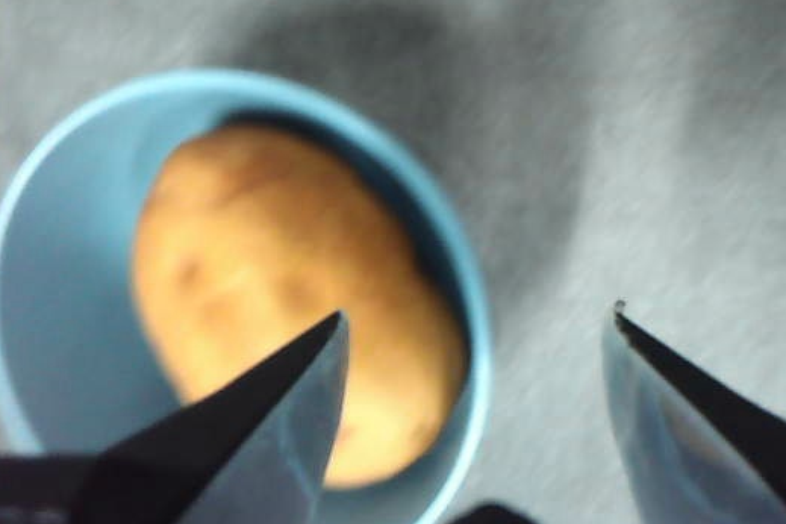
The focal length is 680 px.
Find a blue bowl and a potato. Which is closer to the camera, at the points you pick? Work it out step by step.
Blue bowl: pixel (79, 380), depth ≈ 17.6 cm
Potato: pixel (264, 237), depth ≈ 15.2 cm
Depths: 15.2 < 17.6
Answer: potato
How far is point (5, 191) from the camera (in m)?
0.22
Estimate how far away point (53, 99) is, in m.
0.21
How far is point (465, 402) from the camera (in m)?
0.17
